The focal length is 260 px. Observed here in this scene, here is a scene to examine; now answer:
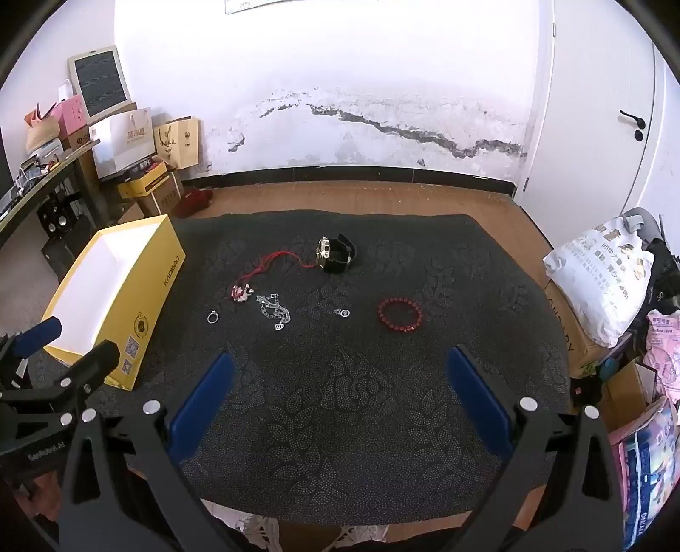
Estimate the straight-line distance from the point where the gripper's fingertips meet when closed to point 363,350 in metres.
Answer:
0.222

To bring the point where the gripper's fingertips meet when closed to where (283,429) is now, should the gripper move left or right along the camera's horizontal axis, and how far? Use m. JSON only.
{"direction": "left", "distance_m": 0.069}

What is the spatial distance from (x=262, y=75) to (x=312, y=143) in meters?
0.565

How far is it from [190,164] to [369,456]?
1.813m

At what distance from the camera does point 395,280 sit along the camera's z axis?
1.409 feet

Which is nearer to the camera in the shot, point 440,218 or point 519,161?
point 440,218

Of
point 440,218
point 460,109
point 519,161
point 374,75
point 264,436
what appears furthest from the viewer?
point 519,161

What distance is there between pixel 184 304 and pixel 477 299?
50.2 cm

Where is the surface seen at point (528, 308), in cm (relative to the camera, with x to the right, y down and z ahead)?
(33.5, 5.3, 37.8)

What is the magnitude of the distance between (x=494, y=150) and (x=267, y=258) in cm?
172.3

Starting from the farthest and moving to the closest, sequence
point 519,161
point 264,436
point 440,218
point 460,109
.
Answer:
1. point 519,161
2. point 460,109
3. point 440,218
4. point 264,436

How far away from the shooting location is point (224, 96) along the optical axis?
1204mm

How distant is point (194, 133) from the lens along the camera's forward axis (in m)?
1.297

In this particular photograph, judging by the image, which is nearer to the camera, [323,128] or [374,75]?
[374,75]

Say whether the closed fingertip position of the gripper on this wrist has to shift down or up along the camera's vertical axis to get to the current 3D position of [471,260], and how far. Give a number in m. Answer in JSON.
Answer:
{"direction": "up", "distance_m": 0.072}

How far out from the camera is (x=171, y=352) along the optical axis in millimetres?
328

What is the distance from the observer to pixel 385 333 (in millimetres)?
359

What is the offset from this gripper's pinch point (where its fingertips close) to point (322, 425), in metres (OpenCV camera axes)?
(-0.023, 0.135, 0.140)

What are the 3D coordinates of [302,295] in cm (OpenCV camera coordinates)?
(-6.1, 2.7, 40.8)

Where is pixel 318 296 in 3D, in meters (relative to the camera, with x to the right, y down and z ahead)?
(-0.037, 0.027, 0.408)

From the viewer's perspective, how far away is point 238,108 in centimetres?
127.5

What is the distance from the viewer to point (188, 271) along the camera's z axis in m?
0.450

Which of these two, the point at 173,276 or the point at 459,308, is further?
the point at 173,276

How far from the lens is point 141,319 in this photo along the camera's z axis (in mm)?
320

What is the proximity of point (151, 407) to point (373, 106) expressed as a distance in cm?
165.1

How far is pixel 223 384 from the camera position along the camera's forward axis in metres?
0.093

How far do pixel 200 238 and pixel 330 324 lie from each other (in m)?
0.371
